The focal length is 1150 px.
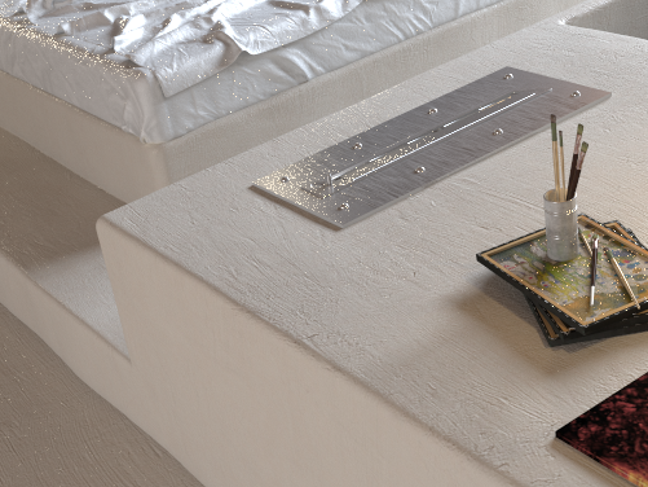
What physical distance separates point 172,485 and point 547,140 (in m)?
1.06

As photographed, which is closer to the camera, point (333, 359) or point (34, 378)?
point (333, 359)

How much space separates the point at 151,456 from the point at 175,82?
97cm

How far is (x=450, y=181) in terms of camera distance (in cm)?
220

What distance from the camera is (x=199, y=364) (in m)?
2.15

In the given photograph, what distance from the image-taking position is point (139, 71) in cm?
291

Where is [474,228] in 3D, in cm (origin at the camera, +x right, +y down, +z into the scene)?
(26, -3, 203)

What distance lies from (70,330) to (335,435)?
3.83ft

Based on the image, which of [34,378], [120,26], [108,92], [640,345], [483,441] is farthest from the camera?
[120,26]

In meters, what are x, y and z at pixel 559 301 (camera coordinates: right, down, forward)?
(0.35, 0.09, 1.72)

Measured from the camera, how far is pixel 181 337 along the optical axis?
2.17 metres

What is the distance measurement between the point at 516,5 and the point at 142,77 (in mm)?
1288

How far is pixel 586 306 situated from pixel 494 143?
2.20ft

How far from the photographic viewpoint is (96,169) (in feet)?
10.9

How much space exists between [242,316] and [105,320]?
862mm

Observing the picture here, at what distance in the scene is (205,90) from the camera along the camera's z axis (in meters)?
3.00

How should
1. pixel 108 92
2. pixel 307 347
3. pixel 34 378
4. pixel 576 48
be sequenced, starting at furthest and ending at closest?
pixel 108 92, pixel 34 378, pixel 576 48, pixel 307 347

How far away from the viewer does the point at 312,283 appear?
6.36ft

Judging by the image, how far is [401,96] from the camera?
8.57 ft

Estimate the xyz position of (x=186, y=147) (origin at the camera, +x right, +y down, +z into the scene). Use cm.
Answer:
(-36, -25, 301)

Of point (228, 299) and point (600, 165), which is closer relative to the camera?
point (228, 299)

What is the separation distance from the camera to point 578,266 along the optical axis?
71.0 inches

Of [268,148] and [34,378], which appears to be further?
[34,378]
